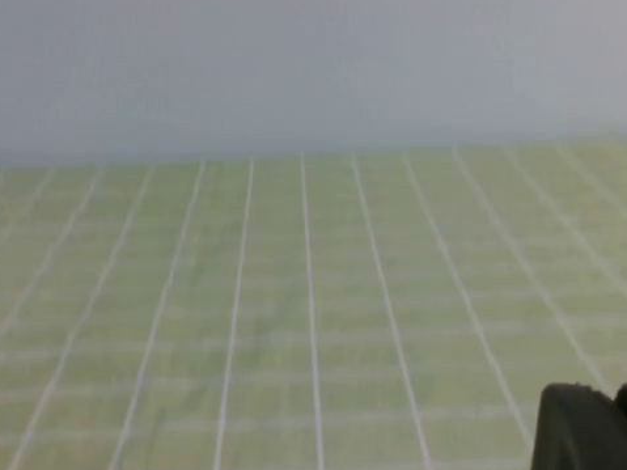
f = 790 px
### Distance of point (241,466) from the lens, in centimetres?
Roughly 35.1 cm from the viewpoint.

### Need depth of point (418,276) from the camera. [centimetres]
About 51.4 cm from the camera.

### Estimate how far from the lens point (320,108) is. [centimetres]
I'd estimate 73.9 cm.

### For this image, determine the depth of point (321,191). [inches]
About 26.3 in.

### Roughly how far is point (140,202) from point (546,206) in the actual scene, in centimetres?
Straight line: 32.7 cm.

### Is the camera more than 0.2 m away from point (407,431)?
Yes.

